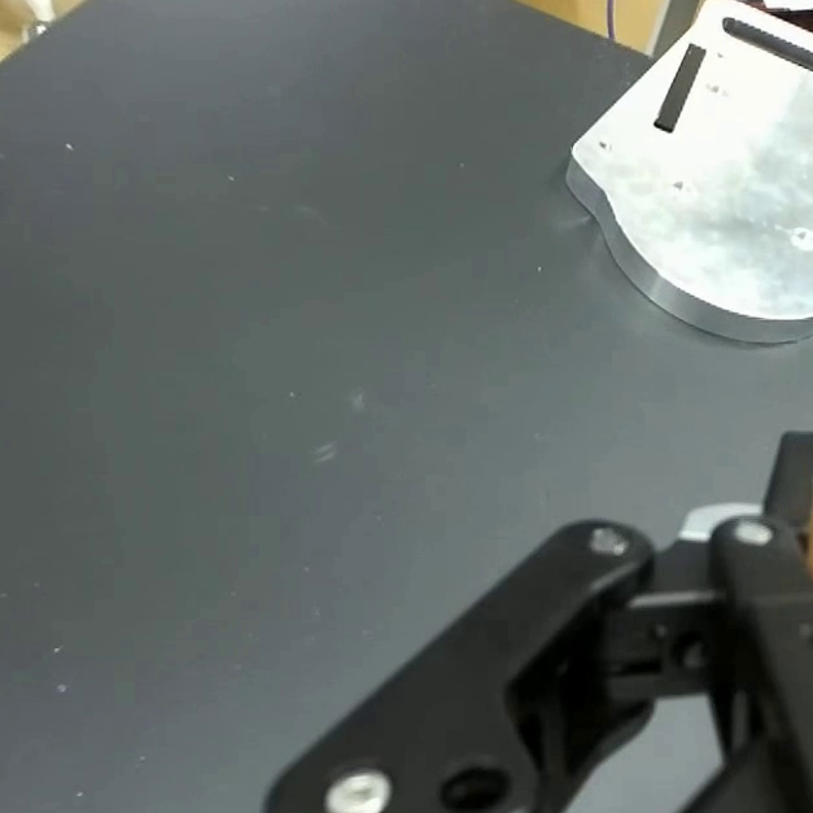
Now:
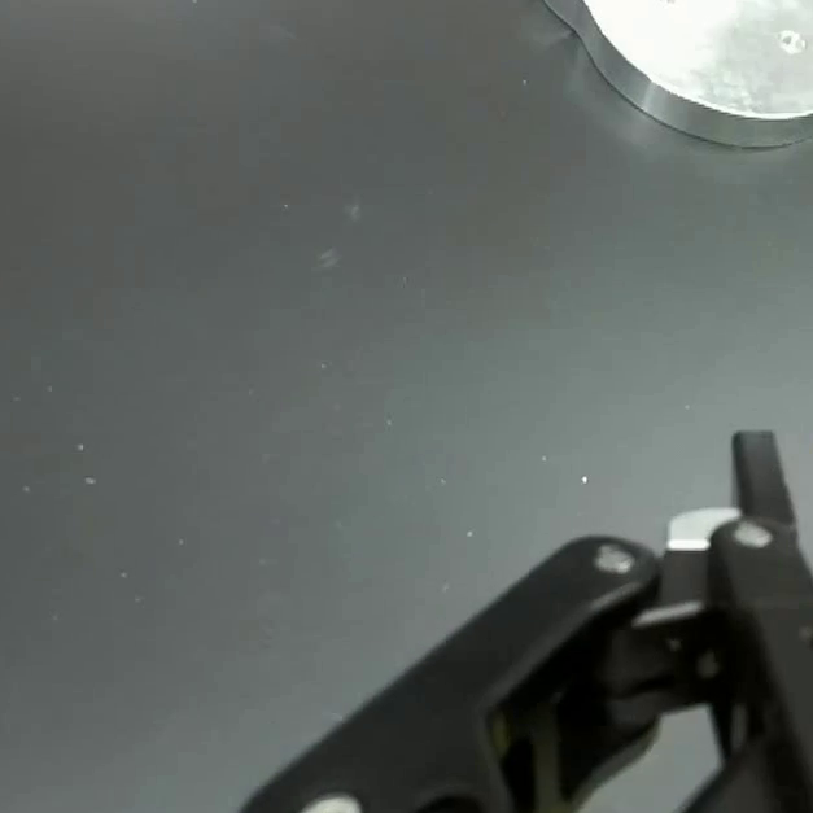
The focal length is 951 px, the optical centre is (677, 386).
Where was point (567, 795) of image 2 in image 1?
on the gripper
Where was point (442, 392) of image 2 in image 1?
[421, 599]
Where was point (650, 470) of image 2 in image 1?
hidden
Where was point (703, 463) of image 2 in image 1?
hidden
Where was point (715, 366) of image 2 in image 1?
hidden
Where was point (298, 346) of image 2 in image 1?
[284, 545]
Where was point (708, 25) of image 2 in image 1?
[724, 219]
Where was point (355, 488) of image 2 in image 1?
[322, 703]
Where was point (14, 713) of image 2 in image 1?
out of view
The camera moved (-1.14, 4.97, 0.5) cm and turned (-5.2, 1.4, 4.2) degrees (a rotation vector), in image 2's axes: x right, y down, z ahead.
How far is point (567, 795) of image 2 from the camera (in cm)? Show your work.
In image 1: it moves with the camera, so can't triangulate
Depth by eye ≈ 11.1 cm
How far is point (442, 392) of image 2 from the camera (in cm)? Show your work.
In image 1: (421, 599)
Lens distortion: small
With the camera's turn undone = (421, 599) rotated by (5.2, -1.4, -4.2) degrees = (414, 530)
Disparity in y = 530 - 392 = 138 px
Pixels from centre = 530 - 386 = 144 px
Depth = (focal length × move down - pixels from centre × move ahead) / disparity = (951 × 4.97 - 144 × 0.5) / 138 = (4726.47 - 72) / 138 = 4654.47 / 138 = 33.7 cm
